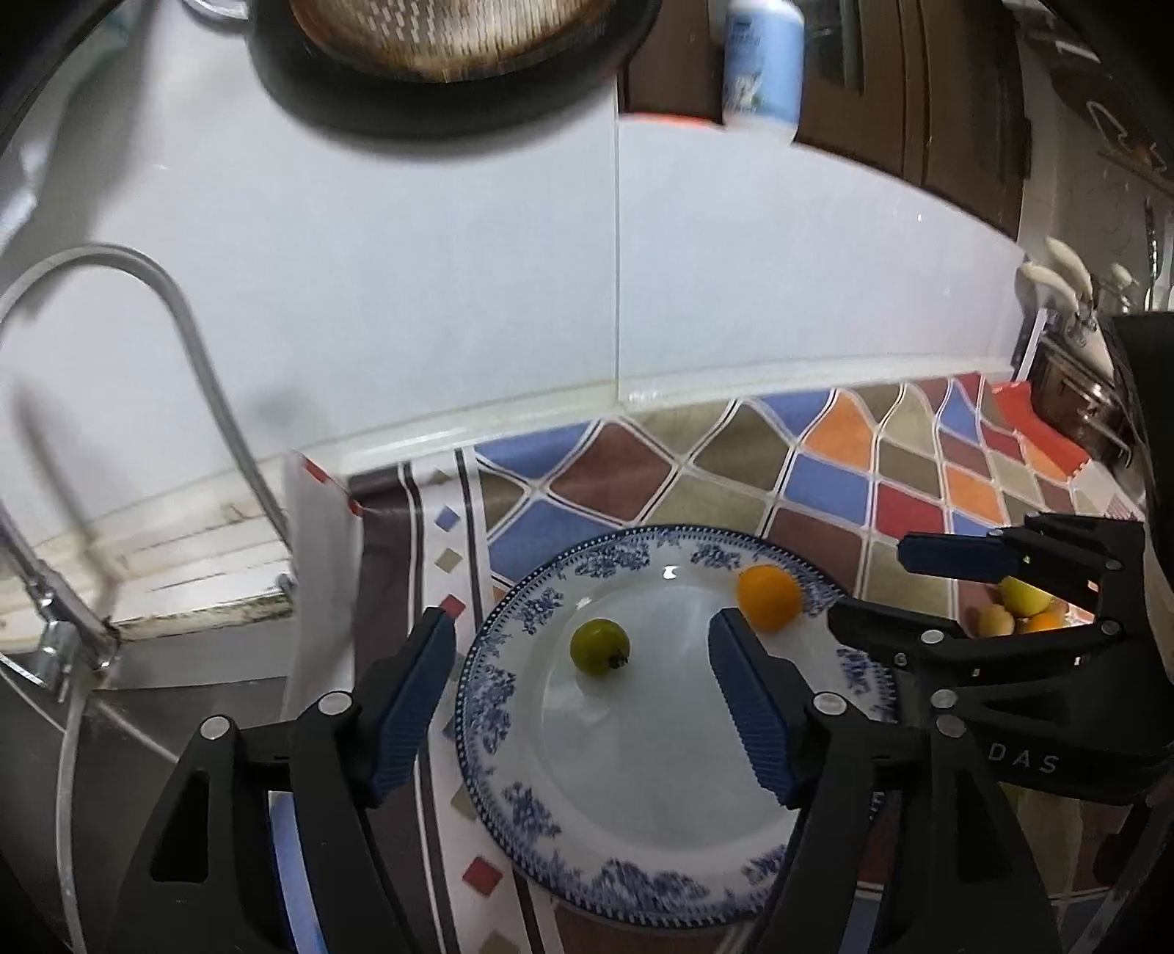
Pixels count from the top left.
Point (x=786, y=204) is 19.6 centimeters above the countertop.
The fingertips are 9.5 centimeters off the countertop.
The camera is 20.8 centimeters above the countertop.
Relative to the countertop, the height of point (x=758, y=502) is 0.0 centimeters.
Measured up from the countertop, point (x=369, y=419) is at 6.6 centimeters.
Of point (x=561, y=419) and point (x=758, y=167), point (x=561, y=419) is lower.
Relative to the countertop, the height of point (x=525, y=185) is 20.1 centimeters.
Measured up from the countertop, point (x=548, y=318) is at 11.2 centimeters.
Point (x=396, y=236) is 18.2 centimeters above the countertop.
